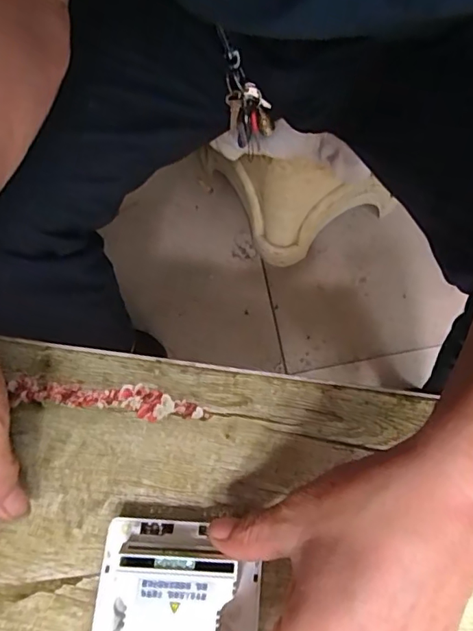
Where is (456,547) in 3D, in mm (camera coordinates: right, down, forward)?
(83, 88, 186)

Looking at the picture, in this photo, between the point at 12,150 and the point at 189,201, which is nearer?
the point at 12,150

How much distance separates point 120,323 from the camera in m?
0.630

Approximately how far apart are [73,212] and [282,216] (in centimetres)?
44.5

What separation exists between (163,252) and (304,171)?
1.007 feet

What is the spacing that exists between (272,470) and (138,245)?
0.661 m

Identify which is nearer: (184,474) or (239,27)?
(184,474)

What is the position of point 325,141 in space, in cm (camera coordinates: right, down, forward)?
(11.2, -21.7, 62.5)

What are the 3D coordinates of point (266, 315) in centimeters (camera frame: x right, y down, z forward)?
(5.1, 0.1, 84.7)

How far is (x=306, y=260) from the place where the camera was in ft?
2.885

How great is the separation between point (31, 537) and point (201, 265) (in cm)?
63.8

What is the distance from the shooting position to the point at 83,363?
0.335 m

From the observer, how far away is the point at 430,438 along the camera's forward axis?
199 millimetres

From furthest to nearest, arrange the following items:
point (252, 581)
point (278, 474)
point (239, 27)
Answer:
point (239, 27)
point (278, 474)
point (252, 581)

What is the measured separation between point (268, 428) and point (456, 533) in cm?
14.4

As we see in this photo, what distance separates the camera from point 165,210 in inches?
36.43

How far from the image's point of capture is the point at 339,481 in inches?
8.29

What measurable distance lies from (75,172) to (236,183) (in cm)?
46.9

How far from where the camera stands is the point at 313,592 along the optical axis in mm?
192

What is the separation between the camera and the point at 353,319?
831mm

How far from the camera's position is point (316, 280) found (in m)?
0.863

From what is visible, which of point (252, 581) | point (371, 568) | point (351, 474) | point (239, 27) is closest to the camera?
point (371, 568)
